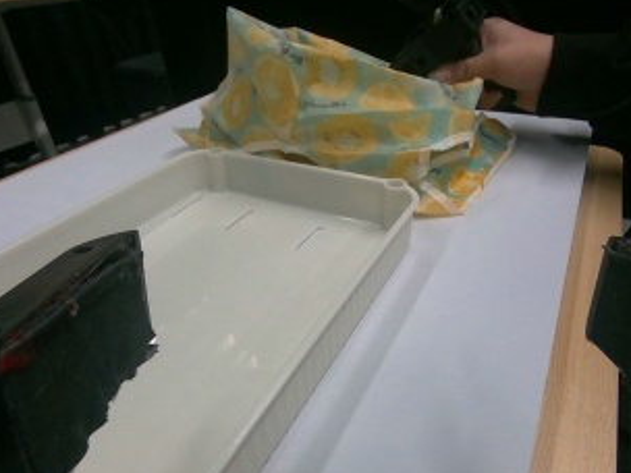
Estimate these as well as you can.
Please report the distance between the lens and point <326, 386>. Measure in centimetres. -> Point <326, 386> sits about 21.9 centimetres away.
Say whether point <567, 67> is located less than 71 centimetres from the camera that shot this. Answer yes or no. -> yes
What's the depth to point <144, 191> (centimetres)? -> Maybe 34.7 centimetres.
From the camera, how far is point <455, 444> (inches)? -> Approximately 7.5 inches.
